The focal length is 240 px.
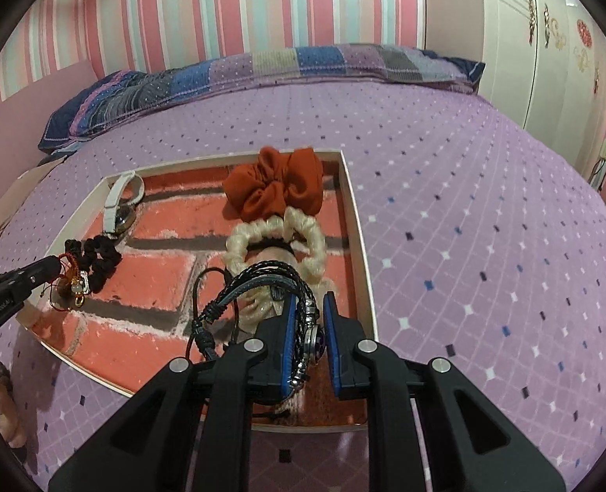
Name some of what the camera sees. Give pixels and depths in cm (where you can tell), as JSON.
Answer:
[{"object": "cream scrunchie", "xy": [275, 234], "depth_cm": 17.1}, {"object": "braided bracelet", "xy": [267, 277]}]

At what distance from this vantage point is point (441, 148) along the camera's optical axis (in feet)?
1.024

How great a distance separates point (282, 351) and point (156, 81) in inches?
44.59

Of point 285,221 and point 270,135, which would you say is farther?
point 270,135

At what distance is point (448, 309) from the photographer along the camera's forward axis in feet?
0.471

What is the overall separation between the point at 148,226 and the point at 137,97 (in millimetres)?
907

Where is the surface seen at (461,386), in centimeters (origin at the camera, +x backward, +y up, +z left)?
(-5.1, -4.2, -4.6)

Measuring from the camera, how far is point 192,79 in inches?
26.48

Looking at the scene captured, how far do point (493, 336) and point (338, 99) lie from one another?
0.579 meters

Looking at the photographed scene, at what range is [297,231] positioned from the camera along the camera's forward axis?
162 mm

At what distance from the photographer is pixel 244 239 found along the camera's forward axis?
0.160m

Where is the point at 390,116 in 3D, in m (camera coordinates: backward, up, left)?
(-0.409, 0.257, -0.173)

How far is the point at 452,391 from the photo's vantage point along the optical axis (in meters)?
0.050

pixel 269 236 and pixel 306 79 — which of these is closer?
pixel 269 236

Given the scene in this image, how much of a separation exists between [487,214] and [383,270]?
15.3 cm

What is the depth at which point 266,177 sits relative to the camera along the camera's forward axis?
206mm

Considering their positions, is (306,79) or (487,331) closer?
(487,331)

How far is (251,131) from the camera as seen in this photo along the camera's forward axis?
37.5 cm
